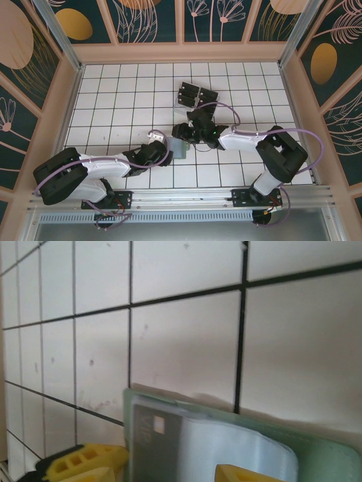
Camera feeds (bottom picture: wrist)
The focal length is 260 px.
(1) fingertips—the holder @ x=330, y=453 distance? I need it in centimetres.
Solution: The fingertips are 7.4 cm from the holder @ x=330, y=453.
